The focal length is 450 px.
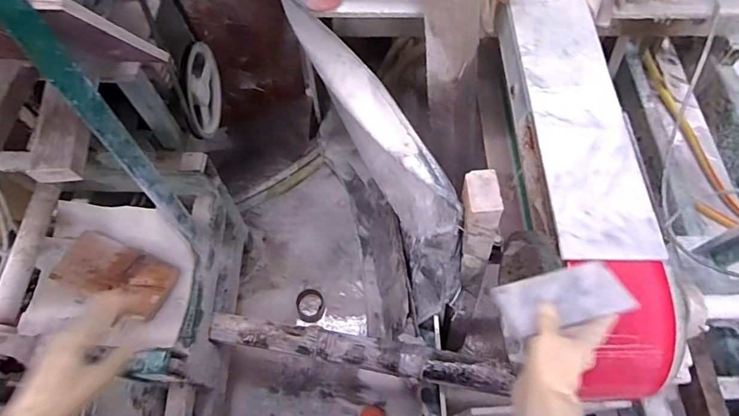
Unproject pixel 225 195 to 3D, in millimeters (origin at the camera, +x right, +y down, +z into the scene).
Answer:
(-355, -30, 1119)

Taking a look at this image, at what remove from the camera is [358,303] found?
135.1 cm

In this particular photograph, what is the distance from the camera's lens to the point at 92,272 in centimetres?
91.1

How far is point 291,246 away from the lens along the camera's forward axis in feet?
4.64

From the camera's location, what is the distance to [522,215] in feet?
3.21

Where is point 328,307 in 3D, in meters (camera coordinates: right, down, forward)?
(-0.122, 0.296, 1.351)

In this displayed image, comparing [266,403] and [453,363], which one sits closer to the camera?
[453,363]

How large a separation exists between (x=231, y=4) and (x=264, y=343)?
87.1cm

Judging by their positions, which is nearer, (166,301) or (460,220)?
(460,220)

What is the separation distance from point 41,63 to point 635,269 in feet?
2.61

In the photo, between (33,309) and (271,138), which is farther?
(271,138)

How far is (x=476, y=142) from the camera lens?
3.558ft

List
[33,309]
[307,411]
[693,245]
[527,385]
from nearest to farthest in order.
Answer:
[527,385], [33,309], [693,245], [307,411]

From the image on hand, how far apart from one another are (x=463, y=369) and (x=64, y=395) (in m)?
0.70

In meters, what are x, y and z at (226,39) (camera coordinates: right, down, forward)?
(-0.407, -0.483, 1.300)

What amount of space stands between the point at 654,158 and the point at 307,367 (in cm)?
121.2

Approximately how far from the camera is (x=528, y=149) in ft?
2.43

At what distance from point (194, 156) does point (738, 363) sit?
1409 millimetres

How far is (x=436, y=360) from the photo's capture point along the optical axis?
0.94 meters

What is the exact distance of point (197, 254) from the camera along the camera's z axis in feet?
3.20

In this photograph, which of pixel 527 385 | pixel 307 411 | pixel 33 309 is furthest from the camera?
pixel 307 411

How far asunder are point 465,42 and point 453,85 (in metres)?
0.09

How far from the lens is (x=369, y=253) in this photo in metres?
1.41
